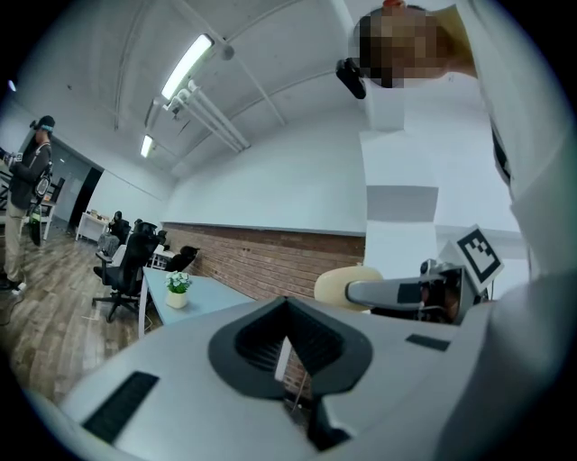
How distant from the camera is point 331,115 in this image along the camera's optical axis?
1359 millimetres

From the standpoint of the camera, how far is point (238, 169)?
183.5 centimetres

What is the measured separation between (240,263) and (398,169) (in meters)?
1.541

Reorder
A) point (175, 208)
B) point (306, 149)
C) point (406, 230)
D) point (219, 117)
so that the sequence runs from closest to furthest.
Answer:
point (406, 230) < point (306, 149) < point (219, 117) < point (175, 208)

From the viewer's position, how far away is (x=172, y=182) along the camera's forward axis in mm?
3752

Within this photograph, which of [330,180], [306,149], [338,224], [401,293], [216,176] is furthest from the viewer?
[216,176]

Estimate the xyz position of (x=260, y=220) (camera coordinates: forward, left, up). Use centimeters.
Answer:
(125.7, 25.9, 9.3)

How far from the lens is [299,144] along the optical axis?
1397 millimetres

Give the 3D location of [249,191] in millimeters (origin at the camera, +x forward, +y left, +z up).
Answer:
(1506, 443, 449)

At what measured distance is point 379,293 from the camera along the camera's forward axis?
11.8 centimetres

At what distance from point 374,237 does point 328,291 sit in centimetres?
71.5

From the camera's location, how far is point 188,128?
2.033m

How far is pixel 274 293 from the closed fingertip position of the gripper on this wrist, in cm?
109.8

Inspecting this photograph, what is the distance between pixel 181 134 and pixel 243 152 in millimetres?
1850

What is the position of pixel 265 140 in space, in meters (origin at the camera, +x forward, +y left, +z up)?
(1.797, 0.329, 1.332)

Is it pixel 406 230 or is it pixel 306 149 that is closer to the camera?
pixel 406 230

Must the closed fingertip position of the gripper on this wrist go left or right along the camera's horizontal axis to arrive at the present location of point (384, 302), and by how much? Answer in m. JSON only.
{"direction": "right", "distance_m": 0.092}

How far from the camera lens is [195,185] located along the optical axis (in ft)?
8.657

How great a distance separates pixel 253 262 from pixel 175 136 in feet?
9.187

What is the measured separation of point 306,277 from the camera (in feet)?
3.315

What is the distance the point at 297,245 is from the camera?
114.2 centimetres

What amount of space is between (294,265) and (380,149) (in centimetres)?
105.4

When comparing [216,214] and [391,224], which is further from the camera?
[216,214]

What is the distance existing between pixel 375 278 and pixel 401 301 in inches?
1.79

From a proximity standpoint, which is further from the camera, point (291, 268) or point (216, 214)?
point (216, 214)

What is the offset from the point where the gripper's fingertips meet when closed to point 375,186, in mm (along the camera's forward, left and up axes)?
(535, -470, 289)

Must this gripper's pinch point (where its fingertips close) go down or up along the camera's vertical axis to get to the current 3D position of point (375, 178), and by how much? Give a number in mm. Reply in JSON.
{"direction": "up", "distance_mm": 340}
